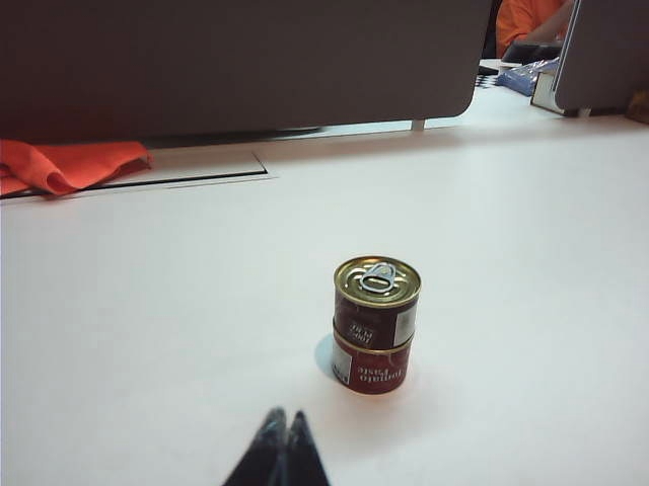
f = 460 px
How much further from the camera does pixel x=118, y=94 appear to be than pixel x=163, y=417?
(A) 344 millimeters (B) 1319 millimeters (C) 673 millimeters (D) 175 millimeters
A

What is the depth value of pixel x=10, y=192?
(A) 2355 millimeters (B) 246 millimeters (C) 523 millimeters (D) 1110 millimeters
C

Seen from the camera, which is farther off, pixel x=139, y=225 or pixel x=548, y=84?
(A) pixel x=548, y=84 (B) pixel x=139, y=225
A

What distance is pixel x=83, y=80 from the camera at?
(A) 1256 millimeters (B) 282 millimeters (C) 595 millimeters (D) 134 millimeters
C

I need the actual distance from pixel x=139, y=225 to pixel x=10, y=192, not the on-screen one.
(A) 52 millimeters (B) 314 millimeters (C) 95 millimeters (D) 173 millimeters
D

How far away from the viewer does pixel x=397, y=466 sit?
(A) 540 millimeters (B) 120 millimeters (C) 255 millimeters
C

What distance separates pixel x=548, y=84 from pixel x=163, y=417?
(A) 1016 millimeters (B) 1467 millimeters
A

